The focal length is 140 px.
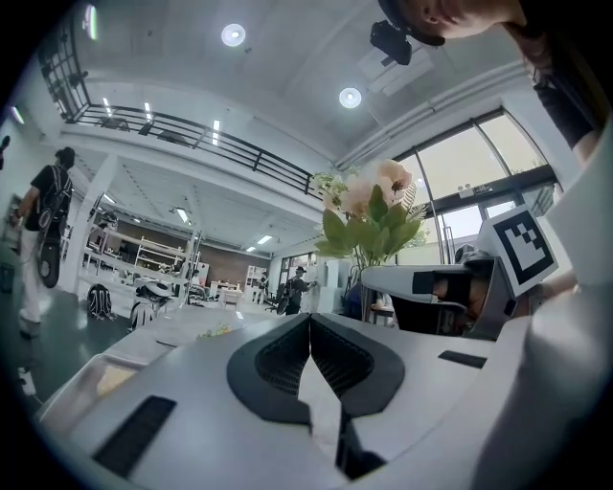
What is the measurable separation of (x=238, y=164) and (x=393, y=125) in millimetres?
3595

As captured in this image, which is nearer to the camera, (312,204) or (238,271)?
(312,204)

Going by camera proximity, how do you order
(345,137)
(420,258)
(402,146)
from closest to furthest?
1. (420,258)
2. (402,146)
3. (345,137)

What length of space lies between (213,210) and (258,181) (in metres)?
1.95

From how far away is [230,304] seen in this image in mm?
3672

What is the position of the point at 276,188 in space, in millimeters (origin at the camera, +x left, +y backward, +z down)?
(556, -2453, -1014)

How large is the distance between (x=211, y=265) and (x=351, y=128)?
700.5 centimetres

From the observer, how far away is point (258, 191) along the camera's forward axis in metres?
2.34

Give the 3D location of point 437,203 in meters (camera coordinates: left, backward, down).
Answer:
(-2.426, -2.114, -0.774)

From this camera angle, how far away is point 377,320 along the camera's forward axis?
185.1 cm

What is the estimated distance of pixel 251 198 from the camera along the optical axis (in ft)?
7.76

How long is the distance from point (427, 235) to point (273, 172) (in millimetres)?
3333

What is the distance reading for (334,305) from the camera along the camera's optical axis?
282.4 cm

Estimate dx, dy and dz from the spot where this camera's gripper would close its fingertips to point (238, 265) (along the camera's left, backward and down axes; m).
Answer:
(3.024, -5.784, 0.860)

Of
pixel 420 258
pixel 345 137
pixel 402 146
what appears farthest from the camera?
pixel 345 137

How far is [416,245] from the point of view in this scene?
94.56 inches

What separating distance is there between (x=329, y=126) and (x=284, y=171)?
2.14 metres

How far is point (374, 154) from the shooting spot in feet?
11.06

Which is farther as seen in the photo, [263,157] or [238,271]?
[238,271]

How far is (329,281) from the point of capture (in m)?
3.31

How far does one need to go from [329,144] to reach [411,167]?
2400mm

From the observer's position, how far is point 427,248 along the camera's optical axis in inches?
86.80

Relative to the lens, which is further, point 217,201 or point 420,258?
point 217,201

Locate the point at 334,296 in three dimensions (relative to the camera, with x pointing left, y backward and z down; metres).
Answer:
(-0.565, -2.867, 1.071)

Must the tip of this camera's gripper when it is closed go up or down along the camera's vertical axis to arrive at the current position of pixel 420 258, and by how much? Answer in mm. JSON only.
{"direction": "down", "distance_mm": 211}

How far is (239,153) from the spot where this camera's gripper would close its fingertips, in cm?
329.2

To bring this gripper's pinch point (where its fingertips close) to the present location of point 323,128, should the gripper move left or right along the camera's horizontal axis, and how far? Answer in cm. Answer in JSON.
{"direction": "right", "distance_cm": 45.4}
